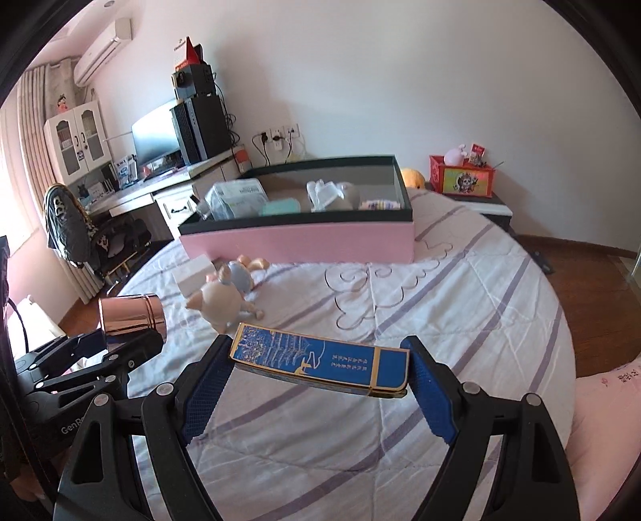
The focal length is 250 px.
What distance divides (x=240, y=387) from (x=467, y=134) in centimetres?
151.0

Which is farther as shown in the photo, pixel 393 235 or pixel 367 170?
pixel 367 170

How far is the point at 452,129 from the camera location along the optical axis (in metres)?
1.031

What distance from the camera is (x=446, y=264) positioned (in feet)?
0.738

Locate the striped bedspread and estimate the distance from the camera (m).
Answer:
[460, 320], 0.171 m

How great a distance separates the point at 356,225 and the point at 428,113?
126.6cm

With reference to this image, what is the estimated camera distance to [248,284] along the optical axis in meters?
0.231

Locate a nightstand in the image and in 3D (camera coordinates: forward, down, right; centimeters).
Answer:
[490,208], at (93.6, -31.7, 84.0)

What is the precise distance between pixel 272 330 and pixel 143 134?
191.5 cm

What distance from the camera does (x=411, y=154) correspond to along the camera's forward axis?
119.0cm

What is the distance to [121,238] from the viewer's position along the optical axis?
1.372 meters

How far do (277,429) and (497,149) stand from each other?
161.4 cm

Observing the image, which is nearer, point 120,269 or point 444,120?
point 444,120

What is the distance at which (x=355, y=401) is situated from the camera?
0.462ft

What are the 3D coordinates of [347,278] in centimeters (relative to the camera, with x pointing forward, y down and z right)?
(23.7, 0.4, 3.1)

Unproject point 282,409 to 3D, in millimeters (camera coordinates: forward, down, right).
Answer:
(144, 88, -22)

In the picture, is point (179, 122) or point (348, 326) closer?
point (348, 326)

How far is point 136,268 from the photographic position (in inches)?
65.55

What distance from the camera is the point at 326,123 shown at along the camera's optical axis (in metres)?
1.186
